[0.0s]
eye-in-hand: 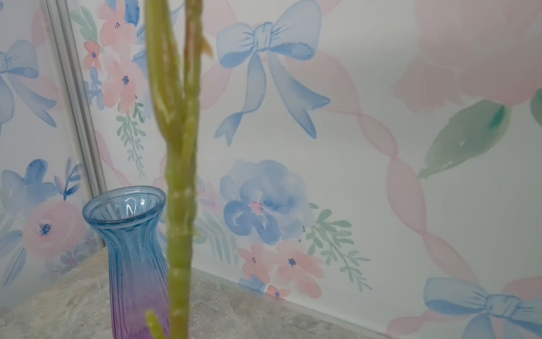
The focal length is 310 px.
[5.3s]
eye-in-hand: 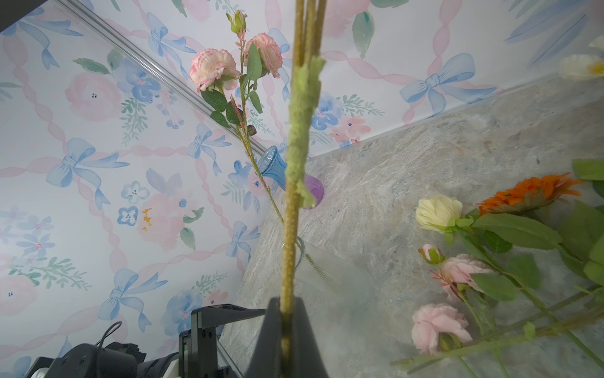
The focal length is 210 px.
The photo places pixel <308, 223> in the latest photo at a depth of 705 mm.
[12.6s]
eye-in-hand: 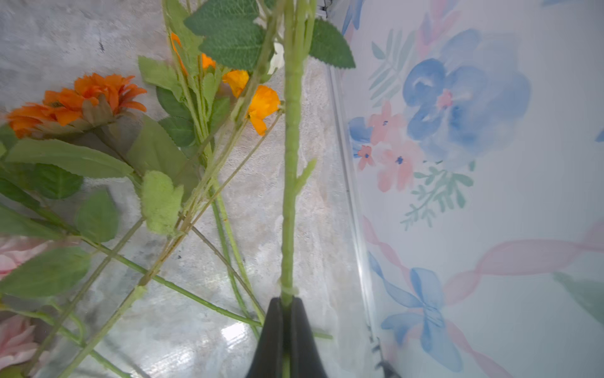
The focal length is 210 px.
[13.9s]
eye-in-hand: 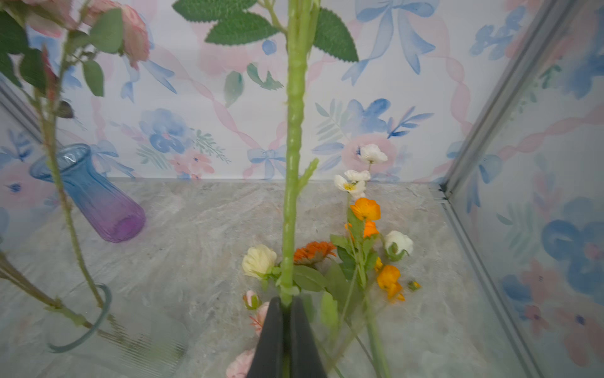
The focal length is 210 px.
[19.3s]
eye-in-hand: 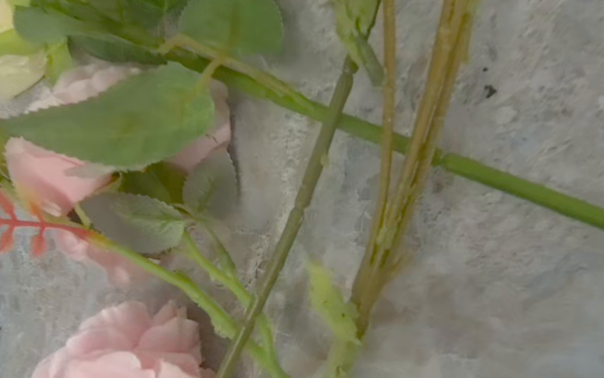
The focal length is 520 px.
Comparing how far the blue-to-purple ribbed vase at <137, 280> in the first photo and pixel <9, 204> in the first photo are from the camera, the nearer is the blue-to-purple ribbed vase at <137, 280> in the first photo.
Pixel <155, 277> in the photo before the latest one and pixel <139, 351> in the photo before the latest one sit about 195 mm from each other.
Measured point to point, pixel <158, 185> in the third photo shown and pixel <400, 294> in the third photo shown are 425 mm apart.
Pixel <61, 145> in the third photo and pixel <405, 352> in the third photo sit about 569 mm from each other.
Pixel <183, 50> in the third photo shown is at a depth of 229 mm.
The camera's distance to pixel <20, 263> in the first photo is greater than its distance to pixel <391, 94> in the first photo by 81 mm.
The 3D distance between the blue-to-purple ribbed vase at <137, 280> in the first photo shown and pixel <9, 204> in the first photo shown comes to 361 mm.
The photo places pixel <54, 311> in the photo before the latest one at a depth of 239 mm.
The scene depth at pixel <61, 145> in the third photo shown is 182 mm.
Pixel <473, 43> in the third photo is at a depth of 255 mm.
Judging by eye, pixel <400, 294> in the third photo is 387 mm from the camera.
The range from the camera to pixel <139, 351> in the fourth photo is 300 mm.
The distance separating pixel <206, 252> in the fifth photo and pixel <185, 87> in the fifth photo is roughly 52 mm.
